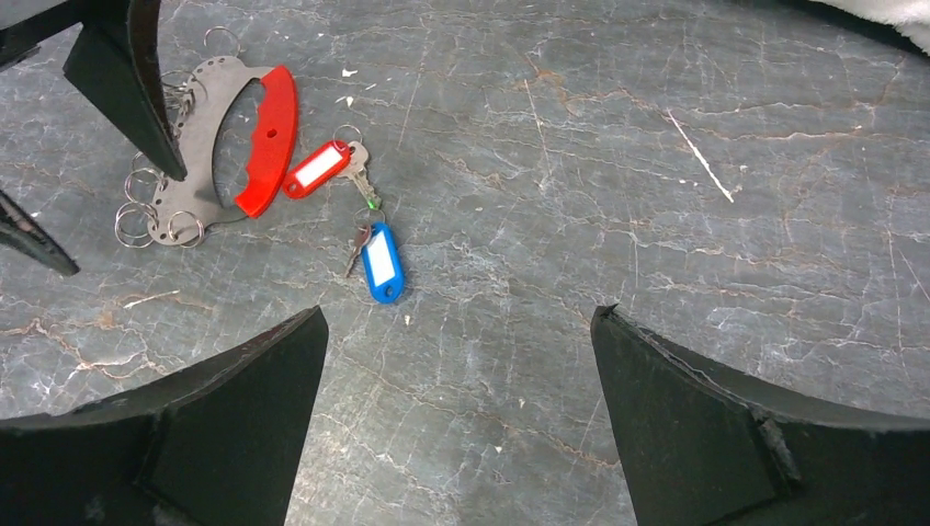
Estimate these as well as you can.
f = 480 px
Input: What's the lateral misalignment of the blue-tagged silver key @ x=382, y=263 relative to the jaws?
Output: About 42mm left.
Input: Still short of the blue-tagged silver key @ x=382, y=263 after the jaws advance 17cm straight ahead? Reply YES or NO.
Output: NO
